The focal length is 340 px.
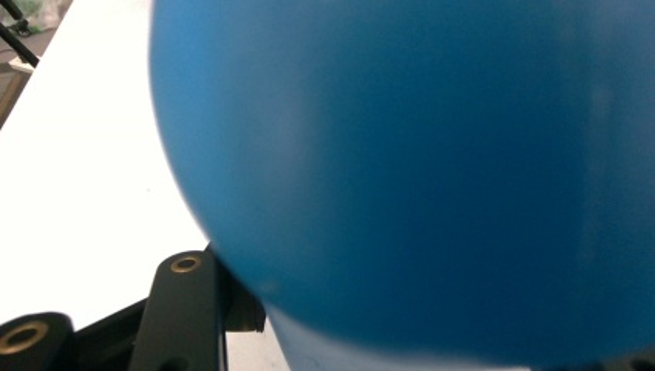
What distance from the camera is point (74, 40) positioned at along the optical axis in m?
0.337

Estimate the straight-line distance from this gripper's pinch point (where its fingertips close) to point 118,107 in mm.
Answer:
250

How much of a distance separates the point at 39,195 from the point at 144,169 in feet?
0.221

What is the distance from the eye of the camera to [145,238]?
0.200m

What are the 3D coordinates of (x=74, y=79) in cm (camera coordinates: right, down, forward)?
(-22.5, -9.4, 29.7)

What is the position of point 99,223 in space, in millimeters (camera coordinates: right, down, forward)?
(-141, 24, 207)

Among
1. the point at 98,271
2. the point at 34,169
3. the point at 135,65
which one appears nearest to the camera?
the point at 98,271

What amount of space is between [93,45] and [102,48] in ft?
0.046

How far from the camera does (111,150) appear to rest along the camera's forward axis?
243 millimetres

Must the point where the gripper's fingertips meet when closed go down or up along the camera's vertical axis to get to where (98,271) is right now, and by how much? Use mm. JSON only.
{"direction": "down", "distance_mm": 42}

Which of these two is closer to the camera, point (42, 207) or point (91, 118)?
point (42, 207)

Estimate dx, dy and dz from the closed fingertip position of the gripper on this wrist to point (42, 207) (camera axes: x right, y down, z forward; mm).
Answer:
(-192, 8, 103)

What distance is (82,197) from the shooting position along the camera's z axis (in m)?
0.219

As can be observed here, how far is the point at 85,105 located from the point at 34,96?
5.2 centimetres

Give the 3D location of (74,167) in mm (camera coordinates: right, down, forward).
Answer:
(-177, -12, 234)

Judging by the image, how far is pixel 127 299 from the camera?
17.8 cm

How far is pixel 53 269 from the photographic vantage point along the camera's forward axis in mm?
190

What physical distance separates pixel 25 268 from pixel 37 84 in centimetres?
19.1

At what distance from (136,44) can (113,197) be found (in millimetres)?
190

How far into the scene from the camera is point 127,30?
1.134 feet

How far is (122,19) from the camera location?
0.361m

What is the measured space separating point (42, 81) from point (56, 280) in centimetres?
21.1

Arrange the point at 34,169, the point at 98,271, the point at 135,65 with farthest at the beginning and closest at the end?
the point at 135,65, the point at 34,169, the point at 98,271

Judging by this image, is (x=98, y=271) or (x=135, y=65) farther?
(x=135, y=65)

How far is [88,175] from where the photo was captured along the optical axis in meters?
0.230

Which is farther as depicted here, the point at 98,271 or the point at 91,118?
the point at 91,118
